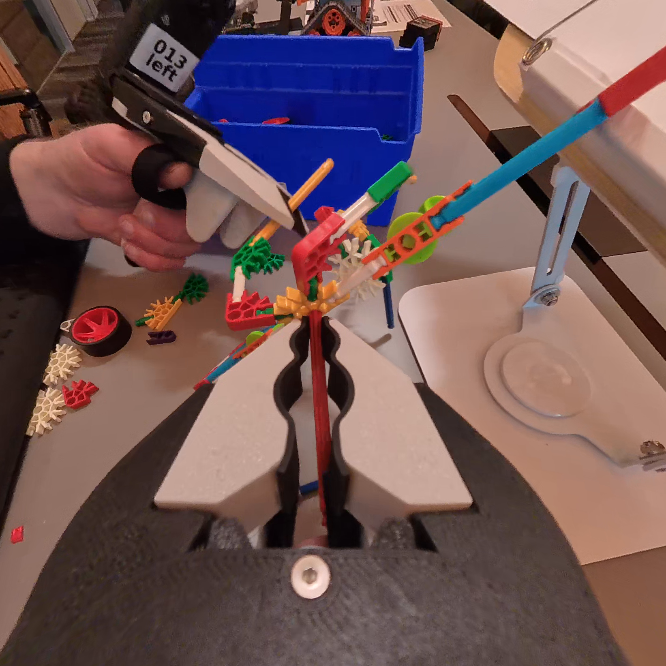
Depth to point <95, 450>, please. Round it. around 23cm
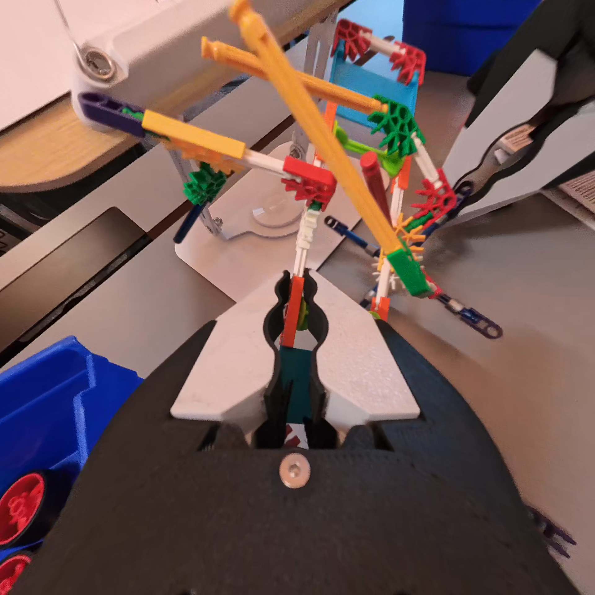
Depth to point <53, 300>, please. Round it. around 29cm
